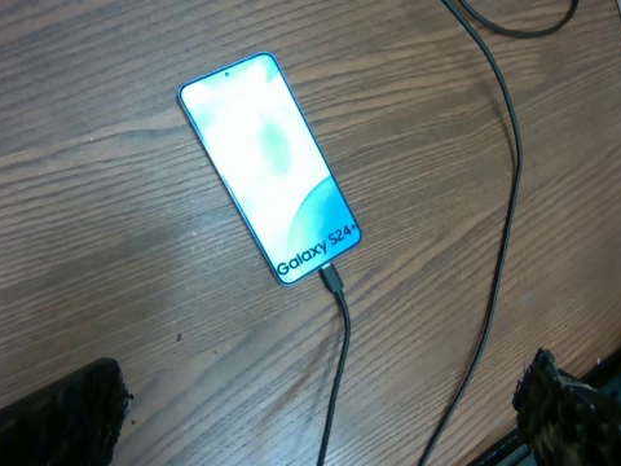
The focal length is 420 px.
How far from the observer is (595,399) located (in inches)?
2.84

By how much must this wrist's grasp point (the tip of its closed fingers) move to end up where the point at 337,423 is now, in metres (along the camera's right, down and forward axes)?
(0.018, 0.117, 0.236)

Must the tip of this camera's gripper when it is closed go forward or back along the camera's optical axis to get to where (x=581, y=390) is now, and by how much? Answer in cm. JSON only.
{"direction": "back", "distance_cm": 1.9}

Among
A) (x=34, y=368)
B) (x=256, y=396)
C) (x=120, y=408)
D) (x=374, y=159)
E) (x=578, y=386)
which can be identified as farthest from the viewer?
(x=374, y=159)

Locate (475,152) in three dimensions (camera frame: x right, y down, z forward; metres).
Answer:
(0.149, -0.073, 0.372)

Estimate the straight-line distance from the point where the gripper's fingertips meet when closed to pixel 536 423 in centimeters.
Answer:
4.8

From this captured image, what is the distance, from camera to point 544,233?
40.1 cm

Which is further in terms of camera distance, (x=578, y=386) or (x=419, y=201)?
(x=419, y=201)

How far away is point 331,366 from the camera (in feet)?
1.079

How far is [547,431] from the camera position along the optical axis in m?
0.086

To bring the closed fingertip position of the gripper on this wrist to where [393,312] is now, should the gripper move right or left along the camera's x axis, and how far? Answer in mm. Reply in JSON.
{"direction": "right", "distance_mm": 66}

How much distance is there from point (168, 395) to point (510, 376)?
0.303m

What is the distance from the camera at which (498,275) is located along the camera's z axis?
38.0cm

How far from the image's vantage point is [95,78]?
27.5cm

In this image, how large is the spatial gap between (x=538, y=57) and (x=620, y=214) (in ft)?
0.632

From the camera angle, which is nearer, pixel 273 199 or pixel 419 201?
pixel 273 199

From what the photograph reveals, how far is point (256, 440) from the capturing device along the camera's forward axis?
0.310 m

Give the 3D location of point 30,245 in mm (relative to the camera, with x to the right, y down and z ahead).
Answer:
(-172, 8, 264)

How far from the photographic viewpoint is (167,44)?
0.289m

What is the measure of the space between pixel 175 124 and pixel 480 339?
313 mm

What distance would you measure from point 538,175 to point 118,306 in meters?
0.381

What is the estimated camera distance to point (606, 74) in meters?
0.427

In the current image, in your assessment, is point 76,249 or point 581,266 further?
point 581,266

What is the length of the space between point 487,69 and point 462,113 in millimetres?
52

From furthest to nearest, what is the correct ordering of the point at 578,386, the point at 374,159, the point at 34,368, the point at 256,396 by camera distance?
1. the point at 374,159
2. the point at 256,396
3. the point at 34,368
4. the point at 578,386

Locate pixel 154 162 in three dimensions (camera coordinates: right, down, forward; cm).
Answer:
(-10.4, -4.7, 28.6)

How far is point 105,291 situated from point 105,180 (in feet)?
0.236
